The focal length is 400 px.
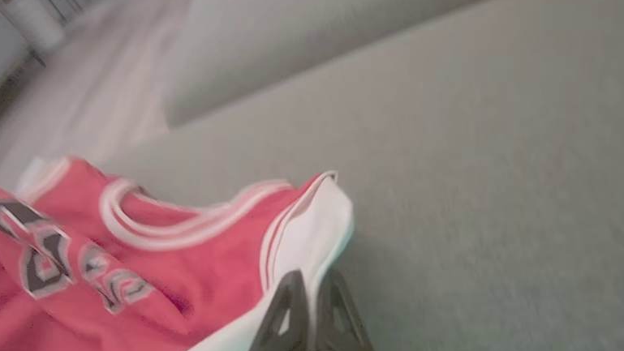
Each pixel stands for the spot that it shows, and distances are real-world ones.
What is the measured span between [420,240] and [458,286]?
0.034 metres

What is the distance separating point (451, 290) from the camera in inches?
7.39

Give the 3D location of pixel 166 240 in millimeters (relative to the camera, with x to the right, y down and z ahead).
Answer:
(-95, 42, 257)

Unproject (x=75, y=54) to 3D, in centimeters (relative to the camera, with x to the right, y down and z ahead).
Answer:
(-153.0, -77.5, 272.4)

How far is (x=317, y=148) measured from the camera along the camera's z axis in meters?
0.301

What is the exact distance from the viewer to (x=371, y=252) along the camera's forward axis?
0.718ft

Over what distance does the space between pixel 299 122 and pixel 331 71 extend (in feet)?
0.238

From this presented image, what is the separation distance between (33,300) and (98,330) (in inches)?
3.28

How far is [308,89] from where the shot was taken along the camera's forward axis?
1.227ft

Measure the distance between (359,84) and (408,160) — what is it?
0.110m

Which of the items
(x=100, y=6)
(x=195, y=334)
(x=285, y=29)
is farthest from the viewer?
(x=100, y=6)

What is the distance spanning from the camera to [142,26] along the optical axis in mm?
2459

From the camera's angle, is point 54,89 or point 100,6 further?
point 100,6

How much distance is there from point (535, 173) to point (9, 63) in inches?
127.82

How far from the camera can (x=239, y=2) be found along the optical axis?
68.9cm

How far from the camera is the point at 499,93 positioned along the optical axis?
0.271 m

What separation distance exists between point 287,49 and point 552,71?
38.9cm

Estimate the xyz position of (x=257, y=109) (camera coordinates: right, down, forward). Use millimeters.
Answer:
(-50, -59, 386)

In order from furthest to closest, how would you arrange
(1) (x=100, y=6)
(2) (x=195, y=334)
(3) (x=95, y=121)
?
(1) (x=100, y=6)
(3) (x=95, y=121)
(2) (x=195, y=334)

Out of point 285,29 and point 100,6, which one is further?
point 100,6

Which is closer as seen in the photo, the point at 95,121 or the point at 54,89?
the point at 95,121

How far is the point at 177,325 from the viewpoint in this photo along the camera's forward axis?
0.200m

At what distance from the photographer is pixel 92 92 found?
2.025 meters
